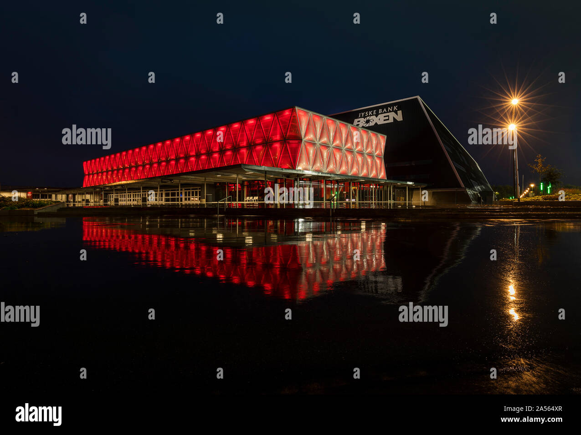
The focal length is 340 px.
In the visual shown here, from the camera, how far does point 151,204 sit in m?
53.0

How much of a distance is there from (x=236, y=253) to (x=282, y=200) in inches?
1101

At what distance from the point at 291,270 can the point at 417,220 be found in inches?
795

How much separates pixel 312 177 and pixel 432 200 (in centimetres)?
3008

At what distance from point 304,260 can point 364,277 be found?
6.87 ft

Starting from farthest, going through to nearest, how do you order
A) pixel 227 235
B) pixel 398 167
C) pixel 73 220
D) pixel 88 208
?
pixel 398 167, pixel 88 208, pixel 73 220, pixel 227 235

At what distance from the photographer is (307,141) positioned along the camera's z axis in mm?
39135

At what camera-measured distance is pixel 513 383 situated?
8.24 ft

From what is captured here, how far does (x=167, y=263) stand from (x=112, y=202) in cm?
6421

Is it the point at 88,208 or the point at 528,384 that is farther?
the point at 88,208

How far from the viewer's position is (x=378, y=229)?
16.8 m

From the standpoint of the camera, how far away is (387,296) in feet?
15.9

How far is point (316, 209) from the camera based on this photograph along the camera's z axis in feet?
97.1

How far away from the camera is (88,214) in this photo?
39.8 metres

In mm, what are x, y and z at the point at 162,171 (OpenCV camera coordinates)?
(-22579, -8075, 58983)

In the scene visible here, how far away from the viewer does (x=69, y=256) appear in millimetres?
8613

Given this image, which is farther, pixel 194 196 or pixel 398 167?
pixel 398 167

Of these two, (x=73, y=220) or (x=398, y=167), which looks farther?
(x=398, y=167)

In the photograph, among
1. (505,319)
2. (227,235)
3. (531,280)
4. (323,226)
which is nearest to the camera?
(505,319)

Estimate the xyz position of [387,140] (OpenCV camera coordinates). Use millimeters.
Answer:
(18685, -14950, 64967)

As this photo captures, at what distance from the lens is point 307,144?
39103mm

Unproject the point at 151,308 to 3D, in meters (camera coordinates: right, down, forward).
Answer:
(-1.80, 1.18, 4.33)
